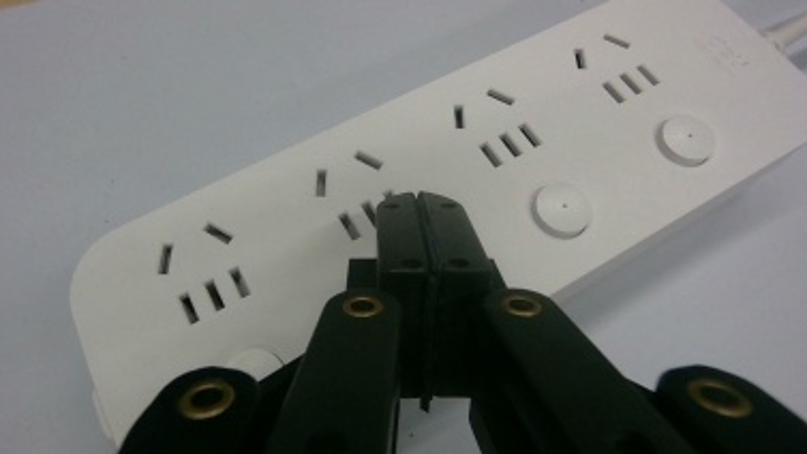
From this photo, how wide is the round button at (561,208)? about 0.6in
